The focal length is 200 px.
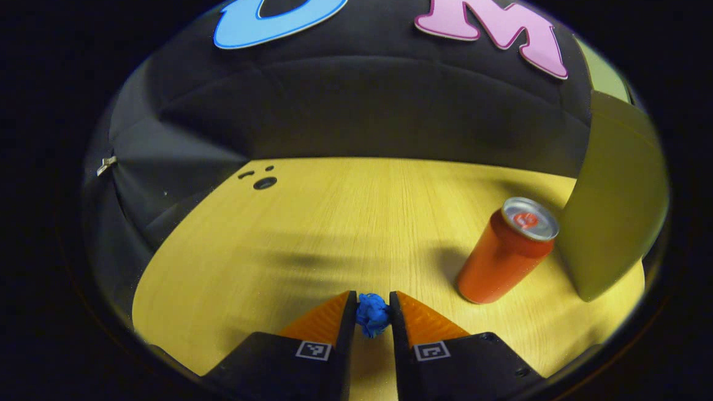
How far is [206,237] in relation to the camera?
0.830ft

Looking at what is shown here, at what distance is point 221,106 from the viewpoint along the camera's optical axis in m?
0.310

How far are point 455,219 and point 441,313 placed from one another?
6.27 inches

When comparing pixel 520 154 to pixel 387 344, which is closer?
pixel 387 344

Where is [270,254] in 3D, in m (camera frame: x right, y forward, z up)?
(-0.111, 0.227, -0.077)

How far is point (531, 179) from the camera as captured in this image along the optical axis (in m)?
0.357

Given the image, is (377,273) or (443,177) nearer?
(377,273)

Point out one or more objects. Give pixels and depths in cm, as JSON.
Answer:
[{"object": "wooden table", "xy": [320, 227], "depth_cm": 26.6}, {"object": "orange pop can", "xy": [506, 251], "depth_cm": 10.7}, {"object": "small blue crumpled paper", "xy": [372, 313], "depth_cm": 11.3}]

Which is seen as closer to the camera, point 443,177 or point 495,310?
point 495,310

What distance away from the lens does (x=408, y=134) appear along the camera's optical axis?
356 millimetres

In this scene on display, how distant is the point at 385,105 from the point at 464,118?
6.03 inches

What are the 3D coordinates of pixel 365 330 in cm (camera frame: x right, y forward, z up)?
(0.4, 11.2, -10.6)

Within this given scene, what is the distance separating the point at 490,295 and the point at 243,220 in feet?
1.162

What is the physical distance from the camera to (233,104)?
0.311m

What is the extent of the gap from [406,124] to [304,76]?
215mm

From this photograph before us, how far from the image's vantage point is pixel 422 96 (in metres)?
0.286

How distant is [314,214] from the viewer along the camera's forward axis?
0.952 feet

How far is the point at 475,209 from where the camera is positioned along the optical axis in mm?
277
